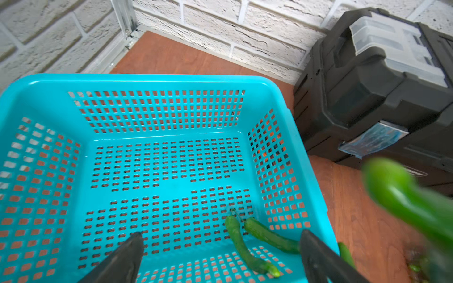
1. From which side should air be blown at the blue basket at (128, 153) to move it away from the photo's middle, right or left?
right
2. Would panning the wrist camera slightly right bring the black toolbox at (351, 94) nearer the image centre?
yes
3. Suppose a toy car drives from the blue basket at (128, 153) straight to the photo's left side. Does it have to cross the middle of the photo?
no
